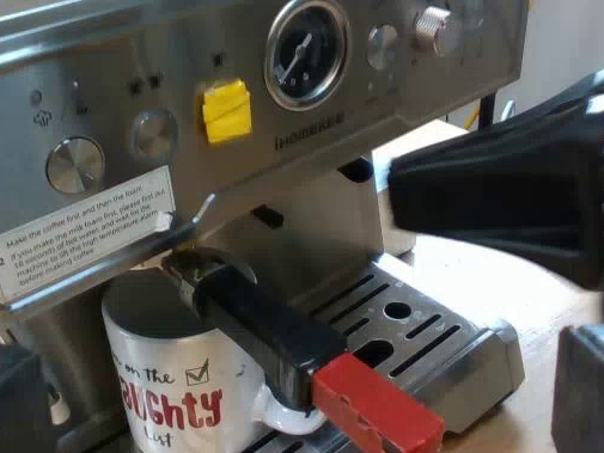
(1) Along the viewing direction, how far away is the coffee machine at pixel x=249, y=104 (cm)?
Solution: 27.8 cm, roughly.
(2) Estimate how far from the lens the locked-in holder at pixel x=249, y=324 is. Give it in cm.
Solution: About 28.2 cm from the camera.
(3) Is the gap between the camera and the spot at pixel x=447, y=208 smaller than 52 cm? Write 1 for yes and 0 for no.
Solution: 1
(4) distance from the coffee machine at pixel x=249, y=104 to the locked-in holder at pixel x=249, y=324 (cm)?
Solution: Straight line: 8.5 cm.
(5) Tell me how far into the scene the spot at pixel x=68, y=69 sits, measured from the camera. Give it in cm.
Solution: 22.2 cm from the camera.
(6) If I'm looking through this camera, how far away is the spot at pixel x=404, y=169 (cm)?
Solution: 24.8 cm.
